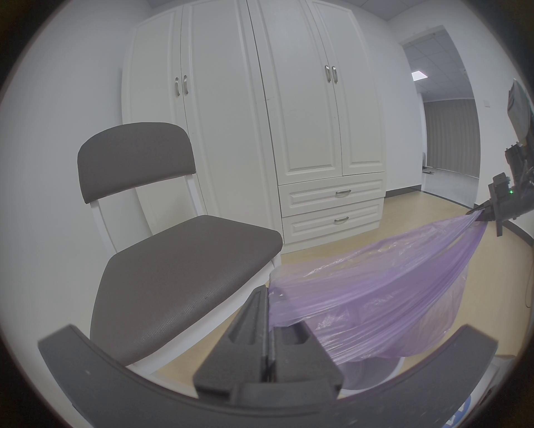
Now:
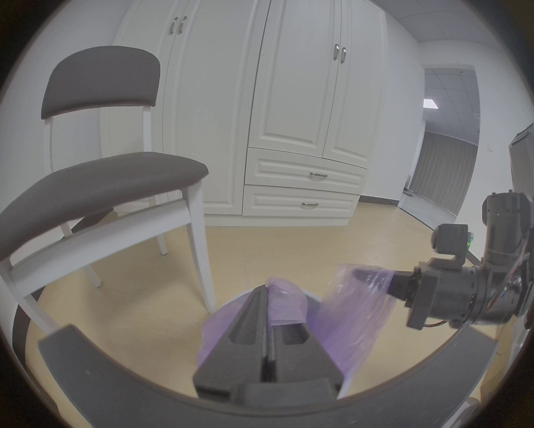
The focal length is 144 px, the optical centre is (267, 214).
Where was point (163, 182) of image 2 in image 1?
[264, 258]
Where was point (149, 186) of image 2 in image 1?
[258, 264]
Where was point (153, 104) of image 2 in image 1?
[194, 172]
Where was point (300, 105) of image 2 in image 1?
[312, 136]
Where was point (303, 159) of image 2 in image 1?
[327, 182]
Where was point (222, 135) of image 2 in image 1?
[254, 181]
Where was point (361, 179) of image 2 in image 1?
[381, 182]
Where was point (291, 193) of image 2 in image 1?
[323, 214]
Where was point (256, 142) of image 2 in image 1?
[283, 180]
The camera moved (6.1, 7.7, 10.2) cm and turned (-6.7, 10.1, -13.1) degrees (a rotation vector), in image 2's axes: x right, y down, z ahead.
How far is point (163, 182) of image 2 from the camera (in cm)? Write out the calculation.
Match in image 1: (264, 258)
Lens distortion: too large to triangulate
Depth by eye: about 14.4 cm
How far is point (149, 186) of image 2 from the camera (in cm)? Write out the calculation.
Match in image 1: (258, 264)
Lens distortion: too large to triangulate
Depth by eye: about 13.2 cm
